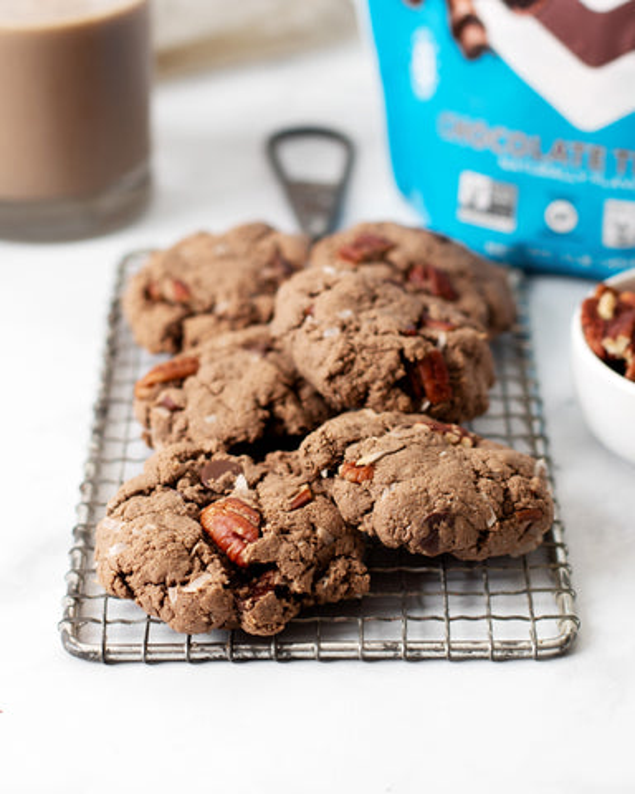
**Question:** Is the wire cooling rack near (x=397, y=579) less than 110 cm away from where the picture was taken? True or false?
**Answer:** True

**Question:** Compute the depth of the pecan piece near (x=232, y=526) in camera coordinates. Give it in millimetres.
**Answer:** Around 457 mm.

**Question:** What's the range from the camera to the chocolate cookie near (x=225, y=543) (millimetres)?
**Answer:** About 455 mm from the camera.

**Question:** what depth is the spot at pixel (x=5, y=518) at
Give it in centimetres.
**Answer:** Looks like 50.7 cm.

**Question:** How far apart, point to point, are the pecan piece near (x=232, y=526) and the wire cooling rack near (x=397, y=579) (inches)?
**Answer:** About 2.0 in, straight-line.

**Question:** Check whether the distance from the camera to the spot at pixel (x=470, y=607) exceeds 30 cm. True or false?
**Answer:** True

